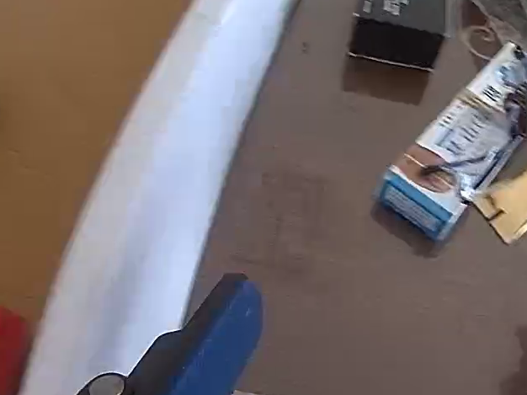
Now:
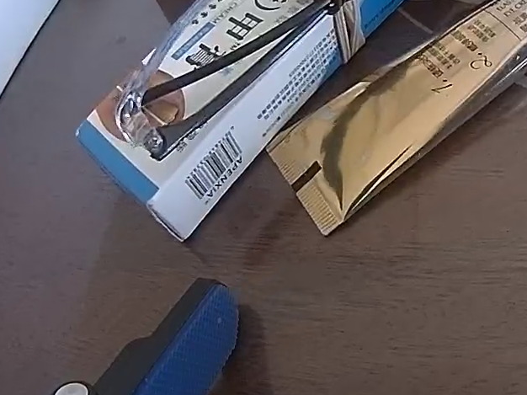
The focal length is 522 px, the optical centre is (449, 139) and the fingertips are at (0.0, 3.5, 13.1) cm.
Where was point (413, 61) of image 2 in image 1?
out of view
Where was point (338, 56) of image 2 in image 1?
[506, 158]
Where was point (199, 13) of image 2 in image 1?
[444, 121]
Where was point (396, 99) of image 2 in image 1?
out of view
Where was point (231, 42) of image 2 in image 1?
[465, 143]
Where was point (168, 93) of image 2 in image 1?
[448, 169]
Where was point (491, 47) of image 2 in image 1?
out of view
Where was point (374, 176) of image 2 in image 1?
out of view
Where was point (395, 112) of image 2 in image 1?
out of view
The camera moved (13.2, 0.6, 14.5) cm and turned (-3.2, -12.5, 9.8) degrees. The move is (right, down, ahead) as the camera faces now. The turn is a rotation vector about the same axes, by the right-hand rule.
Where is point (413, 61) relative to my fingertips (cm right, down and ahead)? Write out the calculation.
Same point in image 1: out of view, so can't triangulate
Depth: about 14.3 cm
Right of the camera = (x - centre x) * depth / focal length = (413 - 449) * 14.3 / 522 = -1.0 cm
Down from the camera = (y - centre y) * depth / focal length = (61 - 139) * 14.3 / 522 = -2.1 cm
Offset = (right, down, depth) - fingertips = (-1.0, -2.1, 14.3) - (0.0, 3.5, 13.1) = (-1.0, -5.6, 1.2) cm
If I closed now, would that point be between the fingertips? no
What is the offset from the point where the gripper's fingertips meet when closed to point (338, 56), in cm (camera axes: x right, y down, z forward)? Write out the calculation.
Same point in image 1: (506, 158)
Lens distortion: small
Corrected for the turn = (506, 158) rotated by (3.2, 12.5, -9.8) degrees = (625, 109)
Parallax in x = 625 - 338 = 287 px
Pixels from centre = 625 - 449 = 176 px
Depth = (focal length * move right - pixels from centre * move ahead) / parallax = (522 * 13.2 - 176 * 14.5) / 287 = (6890.4 - 2552) / 287 = 4338.4 / 287 = 15.1 cm
Right of the camera = (x - centre x) * depth / focal length = (338 - 449) * 15.1 / 522 = -3.2 cm
Down from the camera = (y - centre y) * depth / focal length = (56 - 139) * 15.1 / 522 = -2.4 cm
Offset = (right, down, depth) - fingertips = (-3.2, -2.4, 15.1) - (0.0, 3.5, 13.1) = (-3.2, -5.9, 2.0) cm
If I closed now, would that point be between the fingertips? no
